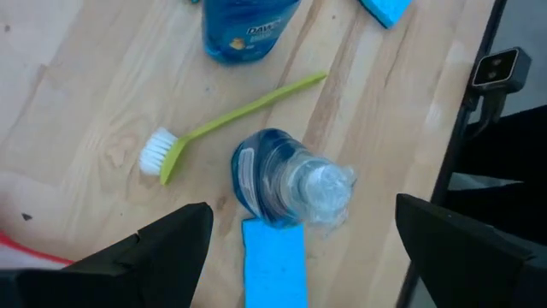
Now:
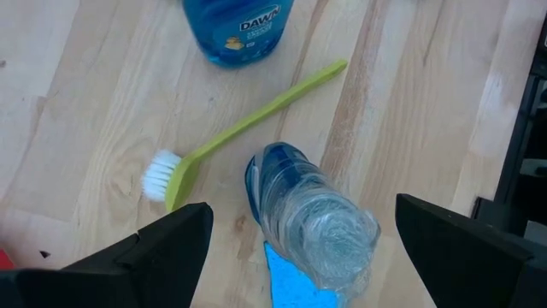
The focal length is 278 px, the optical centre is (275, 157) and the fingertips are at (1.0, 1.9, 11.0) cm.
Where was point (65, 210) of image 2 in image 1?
[55, 176]
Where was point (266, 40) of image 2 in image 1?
[262, 45]
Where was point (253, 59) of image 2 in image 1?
[249, 60]
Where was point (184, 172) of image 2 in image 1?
[180, 150]
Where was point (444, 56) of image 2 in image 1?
[400, 81]
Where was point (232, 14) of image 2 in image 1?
[244, 19]
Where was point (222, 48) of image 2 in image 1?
[227, 46]
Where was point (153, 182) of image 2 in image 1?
[151, 156]
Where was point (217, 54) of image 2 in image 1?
[220, 50]
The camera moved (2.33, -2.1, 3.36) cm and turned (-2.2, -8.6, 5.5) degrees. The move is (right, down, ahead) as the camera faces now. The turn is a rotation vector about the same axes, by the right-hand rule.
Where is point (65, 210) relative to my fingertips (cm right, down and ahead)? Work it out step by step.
In image 1: (55, 176)
Lens distortion: small
With the camera's turn undone = (55, 176) rotated by (2.2, 8.6, -5.5) degrees = (119, 181)
Disparity in x = 119 - 65 = 54 px
Pixels from centre = 119 - 275 = -156 px
Depth = (focal length * move right - pixels from centre * move ahead) / disparity = (278 * 2.33 - (-156) * 3.36) / 54 = (647.74 - (-524.16)) / 54 = 1171.9 / 54 = 21.7 cm
Right of the camera: about -16.7 cm
Down from the camera: about 4.3 cm
From the fingertips = (right, down, depth) - fingertips = (-16.7, 4.3, 21.7) - (1.0, 1.9, 11.0) = (-17.7, 2.4, 10.7) cm
If I closed now, would that point be between the fingertips? no
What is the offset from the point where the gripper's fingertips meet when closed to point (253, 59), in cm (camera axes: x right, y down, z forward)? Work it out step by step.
In image 1: (249, 60)
Lens distortion: small
With the camera's turn undone = (249, 60) rotated by (2.2, 8.6, -5.5) degrees = (281, 49)
Disparity in x = 281 - 253 = 28 px
Pixels from centre = 281 - 275 = 6 px
Depth = (focal length * move right - pixels from centre * move ahead) / disparity = (278 * 2.33 - 6 * 3.36) / 28 = (647.74 - 20.16) / 28 = 627.58 / 28 = 22.4 cm
Right of the camera = (x - centre x) * depth / focal length = (253 - 275) * 22.4 / 278 = -1.8 cm
Down from the camera = (y - centre y) * depth / focal length = (59 - 157) * 22.4 / 278 = -7.9 cm
From the fingertips = (right, down, depth) - fingertips = (-1.8, -7.9, 22.4) - (1.0, 1.9, 11.0) = (-2.8, -9.8, 11.4) cm
If I closed now, would that point be between the fingertips? no
